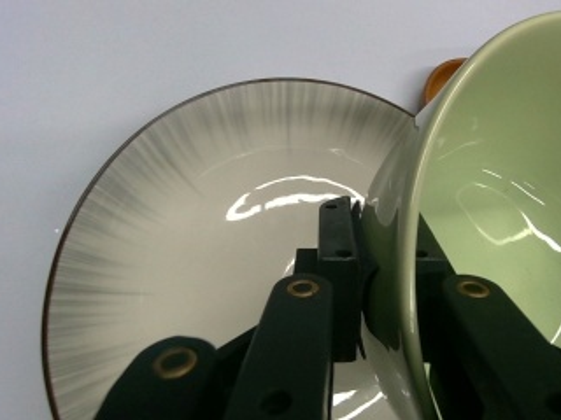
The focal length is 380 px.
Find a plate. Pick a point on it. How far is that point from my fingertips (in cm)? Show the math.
Where the fingertips would meet: pixel (362, 231), depth: about 11.2 cm
Plate: pixel (191, 223), depth: about 15.6 cm
Forward = object depth - fingertip depth = 15.6 - 11.2 = 4.4 cm
Right of the fingertips: about -6.6 cm
Down from the fingertips: about -0.1 cm
Total distance = sqrt(forward^2 + right^2 + down^2) = sqrt(4.4^2 + (-6.6)^2 + (-0.1)^2) = 7.9 cm
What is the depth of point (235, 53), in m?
0.189
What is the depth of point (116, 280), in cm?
13.6
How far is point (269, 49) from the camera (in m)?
0.195
